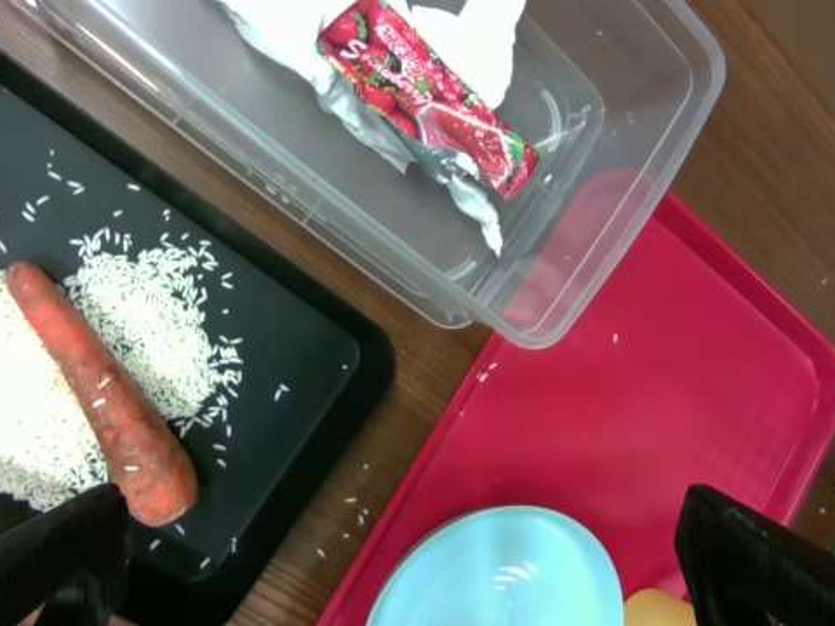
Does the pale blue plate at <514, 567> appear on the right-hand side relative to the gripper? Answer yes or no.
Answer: Yes
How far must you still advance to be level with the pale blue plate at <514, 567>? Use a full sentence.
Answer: Counting only the direction the gripper points, the pale blue plate at <514, 567> is ahead of the jaw tips by 18.9 centimeters.
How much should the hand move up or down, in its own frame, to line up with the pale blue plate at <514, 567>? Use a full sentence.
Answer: In the end effector's frame, the vertical correction needed to align with the pale blue plate at <514, 567> is 24.1 centimeters down.
